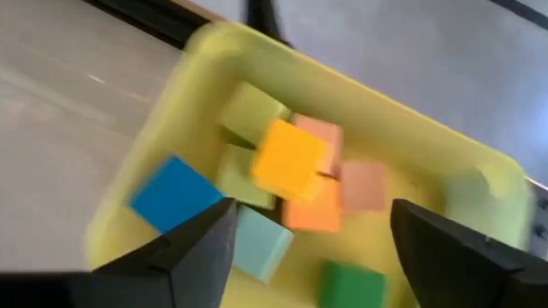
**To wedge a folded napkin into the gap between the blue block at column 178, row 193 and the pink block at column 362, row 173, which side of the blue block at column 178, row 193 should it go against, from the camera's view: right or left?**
right

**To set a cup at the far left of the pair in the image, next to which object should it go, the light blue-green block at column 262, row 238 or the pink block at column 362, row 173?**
the light blue-green block

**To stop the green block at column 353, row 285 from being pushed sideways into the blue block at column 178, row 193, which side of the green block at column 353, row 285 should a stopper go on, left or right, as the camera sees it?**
left

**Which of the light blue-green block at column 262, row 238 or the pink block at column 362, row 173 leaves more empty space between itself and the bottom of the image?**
the pink block

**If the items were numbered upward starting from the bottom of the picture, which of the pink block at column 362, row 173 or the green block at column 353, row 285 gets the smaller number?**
the green block

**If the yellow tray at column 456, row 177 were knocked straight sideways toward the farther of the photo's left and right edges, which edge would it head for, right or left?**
left

